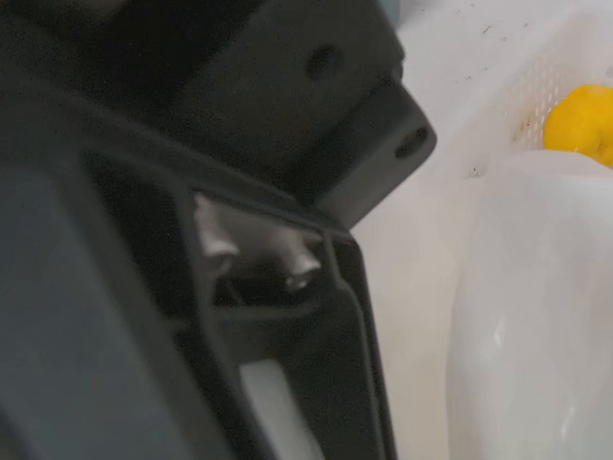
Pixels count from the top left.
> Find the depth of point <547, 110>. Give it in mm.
413 mm
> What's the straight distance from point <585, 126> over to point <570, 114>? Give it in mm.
19 mm
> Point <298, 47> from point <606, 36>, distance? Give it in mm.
426 mm
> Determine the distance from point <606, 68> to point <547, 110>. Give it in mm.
63 mm
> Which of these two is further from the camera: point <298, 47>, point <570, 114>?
point <570, 114>
